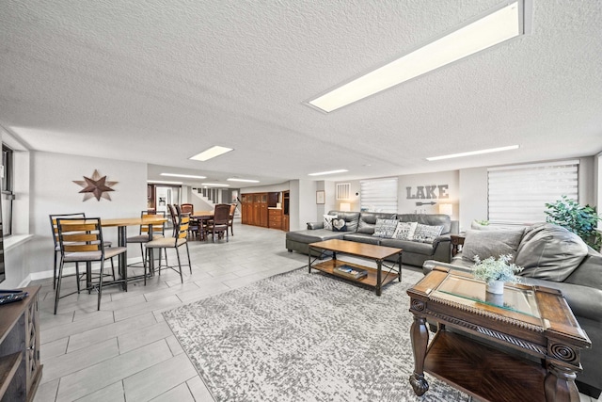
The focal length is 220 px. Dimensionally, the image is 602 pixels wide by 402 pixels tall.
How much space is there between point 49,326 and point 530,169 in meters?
8.04

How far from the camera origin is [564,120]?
7.30ft

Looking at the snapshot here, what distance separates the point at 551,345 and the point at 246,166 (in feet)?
16.2

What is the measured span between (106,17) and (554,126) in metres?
3.95

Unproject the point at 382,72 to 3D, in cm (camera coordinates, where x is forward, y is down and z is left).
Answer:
(147, -86, -55)

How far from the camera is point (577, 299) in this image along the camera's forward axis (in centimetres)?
136

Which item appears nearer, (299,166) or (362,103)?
(362,103)

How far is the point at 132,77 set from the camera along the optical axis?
1464mm

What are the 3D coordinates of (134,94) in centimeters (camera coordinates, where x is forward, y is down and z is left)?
(171, -83, 130)

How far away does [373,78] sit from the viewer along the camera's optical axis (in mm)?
1537

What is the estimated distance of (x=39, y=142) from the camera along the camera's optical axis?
3006 mm

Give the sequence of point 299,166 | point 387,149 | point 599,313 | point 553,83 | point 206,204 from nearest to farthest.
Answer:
point 599,313 < point 553,83 < point 387,149 < point 299,166 < point 206,204

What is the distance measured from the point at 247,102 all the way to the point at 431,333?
2.63m

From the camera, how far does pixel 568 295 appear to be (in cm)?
140

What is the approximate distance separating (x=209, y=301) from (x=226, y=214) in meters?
4.77

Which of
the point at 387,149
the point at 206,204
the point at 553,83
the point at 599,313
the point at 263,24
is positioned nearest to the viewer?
the point at 263,24

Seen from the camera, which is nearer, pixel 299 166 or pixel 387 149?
pixel 387 149

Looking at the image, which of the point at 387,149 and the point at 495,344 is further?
the point at 387,149

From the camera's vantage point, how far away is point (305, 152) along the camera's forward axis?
12.3 ft

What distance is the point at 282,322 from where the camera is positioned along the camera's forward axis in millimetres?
2207

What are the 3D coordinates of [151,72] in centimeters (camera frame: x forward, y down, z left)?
(141, -83, 96)

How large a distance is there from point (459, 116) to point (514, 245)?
1.58 m

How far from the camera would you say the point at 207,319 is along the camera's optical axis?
226 cm
